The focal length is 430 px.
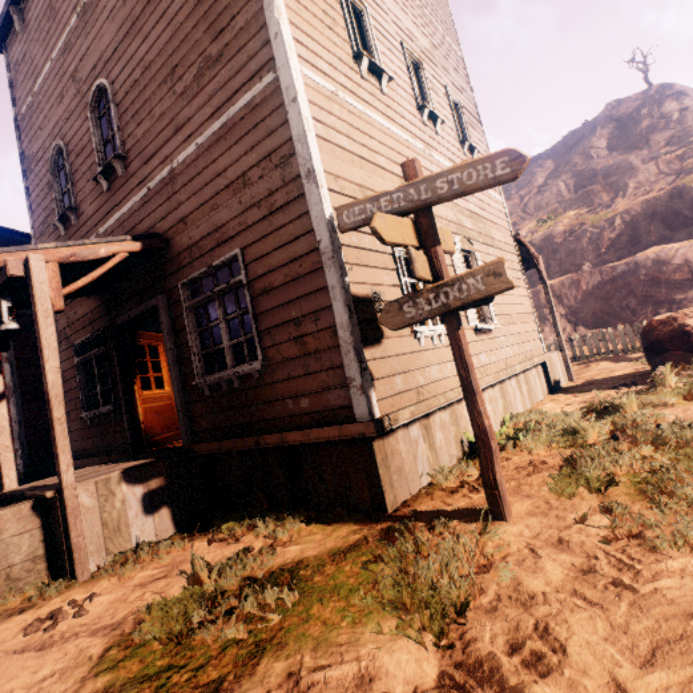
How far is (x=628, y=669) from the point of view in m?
1.94

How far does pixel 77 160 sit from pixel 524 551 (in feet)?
30.6

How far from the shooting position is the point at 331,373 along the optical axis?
15.0 ft

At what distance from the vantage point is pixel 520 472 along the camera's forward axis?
488 cm

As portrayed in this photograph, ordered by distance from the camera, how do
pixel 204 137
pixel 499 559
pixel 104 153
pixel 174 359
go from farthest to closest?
1. pixel 104 153
2. pixel 174 359
3. pixel 204 137
4. pixel 499 559

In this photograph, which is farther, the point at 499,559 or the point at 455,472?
the point at 455,472

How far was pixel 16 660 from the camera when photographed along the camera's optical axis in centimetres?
303

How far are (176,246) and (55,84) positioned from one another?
5509 millimetres

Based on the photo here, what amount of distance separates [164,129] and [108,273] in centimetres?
237

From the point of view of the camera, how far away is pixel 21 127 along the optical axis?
30.4ft

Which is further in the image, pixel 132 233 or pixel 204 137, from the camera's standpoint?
pixel 132 233

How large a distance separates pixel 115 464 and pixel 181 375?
1.52m

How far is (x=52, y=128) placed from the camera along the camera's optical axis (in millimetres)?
8267

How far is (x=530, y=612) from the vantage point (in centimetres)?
240

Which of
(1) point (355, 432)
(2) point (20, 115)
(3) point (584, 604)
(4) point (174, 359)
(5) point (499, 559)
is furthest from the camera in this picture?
(2) point (20, 115)

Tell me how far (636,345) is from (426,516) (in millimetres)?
15790

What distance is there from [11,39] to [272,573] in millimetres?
13019

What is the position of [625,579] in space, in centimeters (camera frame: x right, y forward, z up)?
(153, 250, -129)

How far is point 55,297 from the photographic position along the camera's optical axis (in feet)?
15.6

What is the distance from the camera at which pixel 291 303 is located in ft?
15.8

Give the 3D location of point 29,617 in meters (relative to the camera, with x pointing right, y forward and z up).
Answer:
(-2.89, 3.72, -2.47)

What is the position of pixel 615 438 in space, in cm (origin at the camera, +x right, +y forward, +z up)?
(320, 538, -110)

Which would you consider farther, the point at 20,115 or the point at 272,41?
the point at 20,115
